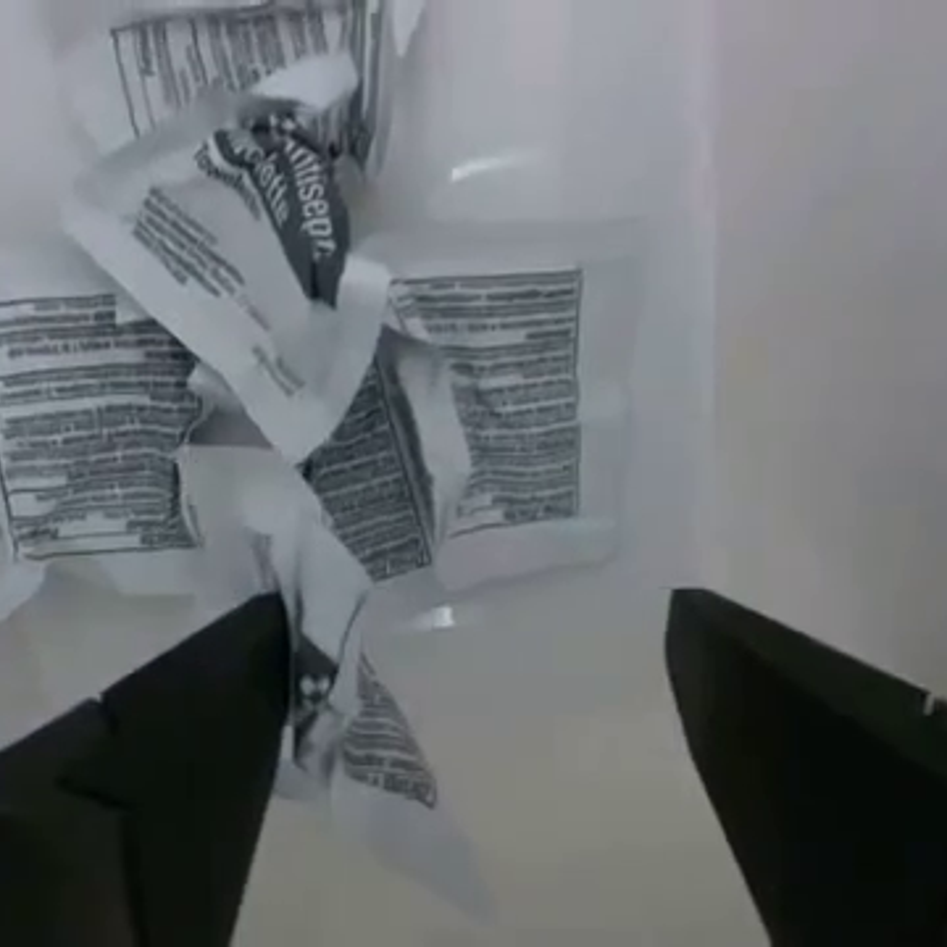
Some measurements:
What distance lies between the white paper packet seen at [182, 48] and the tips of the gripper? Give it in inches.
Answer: About 4in
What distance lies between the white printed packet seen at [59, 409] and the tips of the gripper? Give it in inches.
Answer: About 3in
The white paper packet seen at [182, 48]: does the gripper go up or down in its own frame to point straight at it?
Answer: Up
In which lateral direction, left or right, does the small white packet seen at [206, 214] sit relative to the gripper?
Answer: Left
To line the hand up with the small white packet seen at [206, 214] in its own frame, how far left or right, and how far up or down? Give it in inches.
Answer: Left 1in; up 2in
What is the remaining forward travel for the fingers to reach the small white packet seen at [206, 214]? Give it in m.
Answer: About 0.02m
